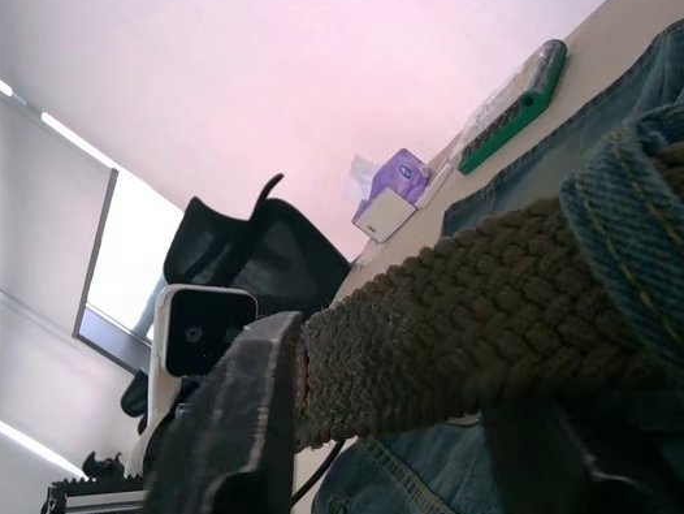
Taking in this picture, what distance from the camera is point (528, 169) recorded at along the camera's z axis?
0.447m

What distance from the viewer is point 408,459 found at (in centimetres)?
29.8

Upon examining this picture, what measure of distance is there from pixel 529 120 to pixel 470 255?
1.689ft

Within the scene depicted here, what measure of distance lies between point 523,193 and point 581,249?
381 millimetres

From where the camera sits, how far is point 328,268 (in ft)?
3.583

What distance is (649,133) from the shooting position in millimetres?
69

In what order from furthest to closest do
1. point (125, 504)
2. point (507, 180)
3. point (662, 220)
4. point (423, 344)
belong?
point (507, 180) > point (125, 504) > point (423, 344) > point (662, 220)

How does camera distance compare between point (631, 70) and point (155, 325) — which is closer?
point (155, 325)

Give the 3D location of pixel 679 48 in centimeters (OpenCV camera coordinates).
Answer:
(21.2, -13.1, 31.6)

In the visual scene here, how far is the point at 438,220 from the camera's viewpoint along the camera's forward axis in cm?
63.3

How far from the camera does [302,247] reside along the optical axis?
3.599 ft

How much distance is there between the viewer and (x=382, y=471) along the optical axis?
1.019ft

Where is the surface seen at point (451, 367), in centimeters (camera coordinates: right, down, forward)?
(1.7, 1.7, 7.6)

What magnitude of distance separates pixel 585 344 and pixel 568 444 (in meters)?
0.013

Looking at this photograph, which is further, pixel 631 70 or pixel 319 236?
pixel 319 236

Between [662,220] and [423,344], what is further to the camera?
[423,344]

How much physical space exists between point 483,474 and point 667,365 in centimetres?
19.2

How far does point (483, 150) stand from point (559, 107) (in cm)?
11.1

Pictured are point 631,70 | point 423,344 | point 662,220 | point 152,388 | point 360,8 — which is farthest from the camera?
point 360,8

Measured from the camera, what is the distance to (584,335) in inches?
2.53

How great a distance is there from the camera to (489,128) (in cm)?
58.3

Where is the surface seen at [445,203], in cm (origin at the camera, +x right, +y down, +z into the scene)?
(13.4, -6.8, 65.7)

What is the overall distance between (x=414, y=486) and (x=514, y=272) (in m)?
0.236
